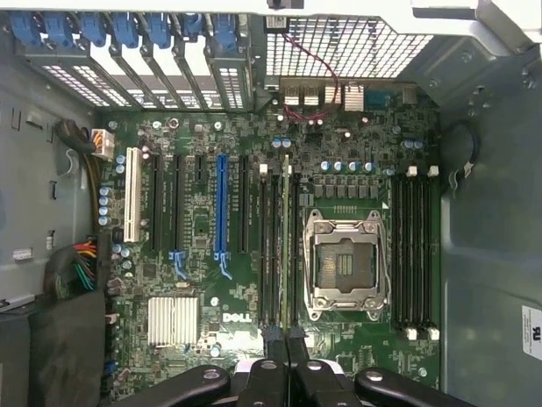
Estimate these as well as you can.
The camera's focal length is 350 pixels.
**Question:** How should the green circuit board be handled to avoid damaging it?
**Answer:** Hold it by its edges, and ground yourself first so static doesn't harm the components.

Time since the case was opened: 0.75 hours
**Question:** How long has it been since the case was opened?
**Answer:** It has been 0.75 hours since the case was opened.

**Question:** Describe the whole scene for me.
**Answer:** This is a top-down view into an open computer case with a green Dell motherboard inside. The board has a metal-framed processor socket, memory slots on both sides of it, and several expansion slots, one of them blue. A black gripper reaches in from the bottom edge, and cables run along the left side.

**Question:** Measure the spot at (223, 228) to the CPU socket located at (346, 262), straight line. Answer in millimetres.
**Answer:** 119 millimetres

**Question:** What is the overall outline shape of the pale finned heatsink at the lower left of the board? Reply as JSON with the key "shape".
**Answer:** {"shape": "square"}

